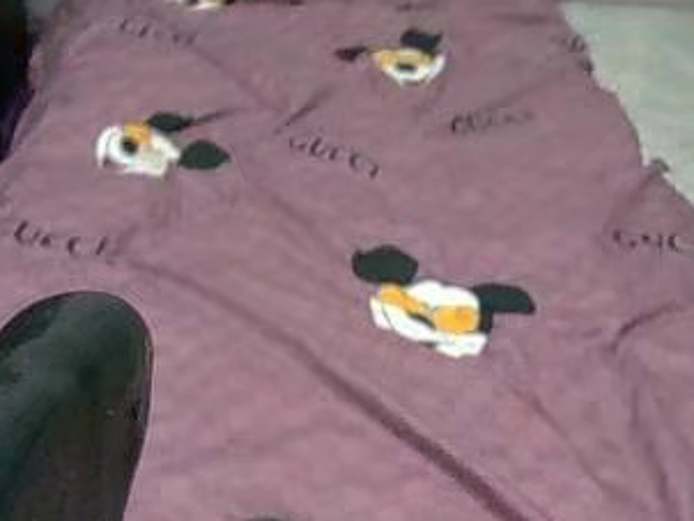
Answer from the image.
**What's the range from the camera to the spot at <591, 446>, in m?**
0.579 metres, roughly.

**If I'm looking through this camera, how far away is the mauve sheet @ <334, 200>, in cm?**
Looks like 81.1 centimetres.

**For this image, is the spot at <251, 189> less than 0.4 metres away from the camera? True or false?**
False.

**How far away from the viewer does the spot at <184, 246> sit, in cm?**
That's 74.4 centimetres.

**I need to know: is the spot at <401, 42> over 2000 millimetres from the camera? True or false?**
False.

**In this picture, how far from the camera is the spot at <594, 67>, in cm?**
The camera is 116.5 centimetres from the spot at <594, 67>.

